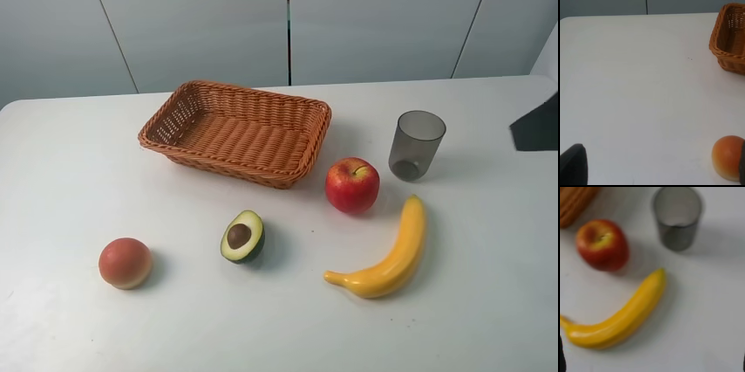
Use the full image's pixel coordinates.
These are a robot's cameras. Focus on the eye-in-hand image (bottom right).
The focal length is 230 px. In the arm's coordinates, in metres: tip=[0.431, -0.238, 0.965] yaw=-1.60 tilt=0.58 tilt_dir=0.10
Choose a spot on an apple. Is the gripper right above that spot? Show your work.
Apple: at (602, 244)
Spot straight below the gripper: (661, 329)
Offset right in the image ≈ -0.082 m
Offset up in the image ≈ 0.121 m
Image right, in the arm's axes = (cos(yaw), sin(yaw)) = (cos(-1.60), sin(-1.60)) = (-0.029, -1.000)
Image up, in the arm's axes = (-sin(yaw), cos(yaw)) = (1.000, -0.029)
Move = offset right × image right + offset up × image up = -0.082 × (-0.029, -1.000) + 0.121 × (1.000, -0.029) = (0.123, 0.078) m
Goal = tip + move = (0.431, -0.238) + (0.123, 0.078) = (0.554, -0.160) m
Distance to move = √(0.123² + 0.078²) = 0.146 m
Lined up (within 0.02 m)? 0.146 ≥ 0.02, so no
